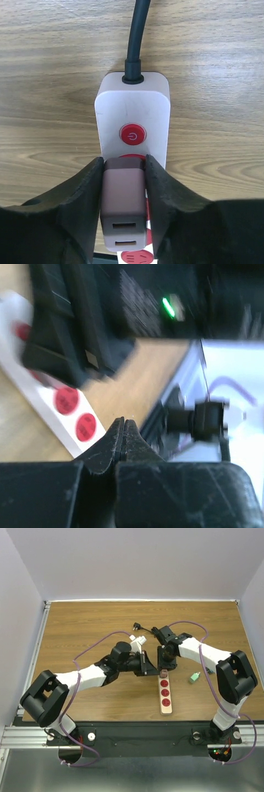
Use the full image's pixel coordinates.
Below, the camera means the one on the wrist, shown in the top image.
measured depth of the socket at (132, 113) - 13.3 centimetres
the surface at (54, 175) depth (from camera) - 22.2 centimetres
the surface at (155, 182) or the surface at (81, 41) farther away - the surface at (81, 41)
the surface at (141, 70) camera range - 14.6 centimetres
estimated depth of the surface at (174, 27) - 12.8 centimetres
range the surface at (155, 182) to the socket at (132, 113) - 4.9 centimetres
